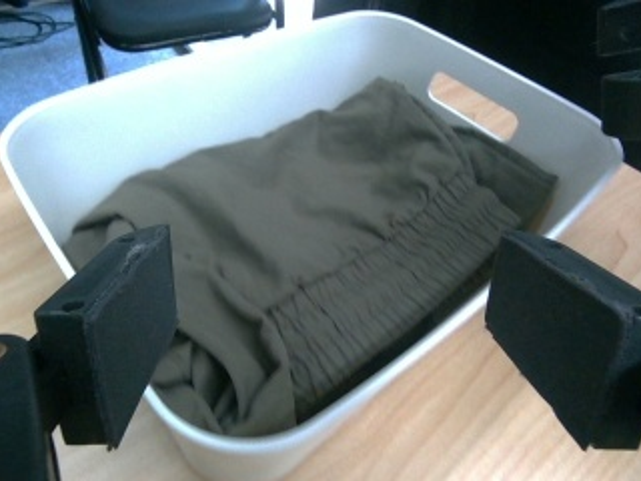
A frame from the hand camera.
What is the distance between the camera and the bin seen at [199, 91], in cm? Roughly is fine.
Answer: 26cm
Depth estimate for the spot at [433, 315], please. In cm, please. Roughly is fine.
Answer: 23cm
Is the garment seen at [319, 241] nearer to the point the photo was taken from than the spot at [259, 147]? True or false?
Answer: true
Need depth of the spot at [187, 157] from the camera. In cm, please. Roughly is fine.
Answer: 27cm
